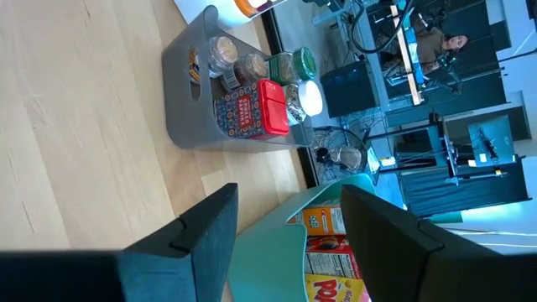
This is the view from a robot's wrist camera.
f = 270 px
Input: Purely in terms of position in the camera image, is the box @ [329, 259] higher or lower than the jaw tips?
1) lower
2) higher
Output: 1) lower
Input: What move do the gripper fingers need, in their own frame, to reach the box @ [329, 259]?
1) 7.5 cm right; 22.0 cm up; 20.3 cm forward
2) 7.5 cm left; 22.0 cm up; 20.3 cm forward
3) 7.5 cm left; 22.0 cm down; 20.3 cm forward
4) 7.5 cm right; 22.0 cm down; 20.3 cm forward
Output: 4) 7.5 cm right; 22.0 cm down; 20.3 cm forward
